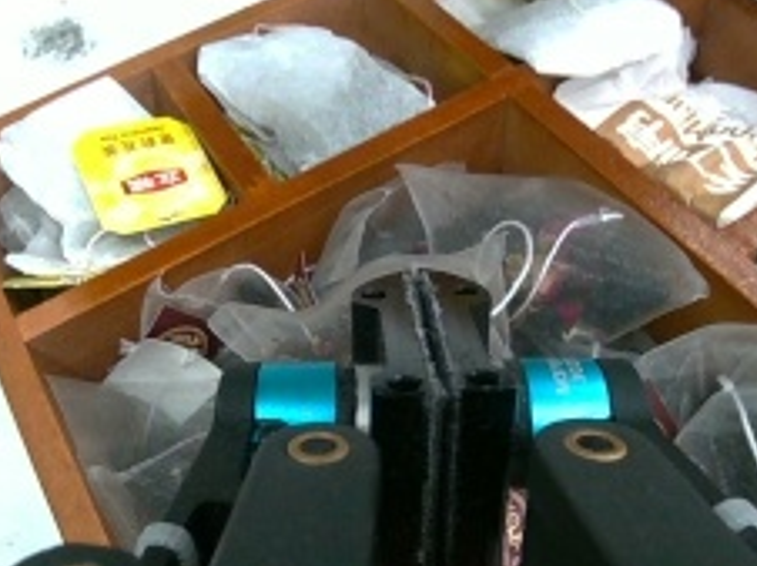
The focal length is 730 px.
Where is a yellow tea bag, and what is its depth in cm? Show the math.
Pixel: (139, 159)
Edges: (86, 190), (206, 156)
Span in the image = sqrt((206 - 86)**2 + (190 - 156)**2) = 125 px
Physical span ~ 2.8 cm
Distance = focal length * physical span / span in the image = 730 * 2.8 / 125 = 16.4 cm
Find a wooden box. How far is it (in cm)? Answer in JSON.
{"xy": [494, 125], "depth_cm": 16.7}
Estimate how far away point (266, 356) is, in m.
0.139
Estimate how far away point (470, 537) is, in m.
0.094
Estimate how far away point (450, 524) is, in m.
0.094
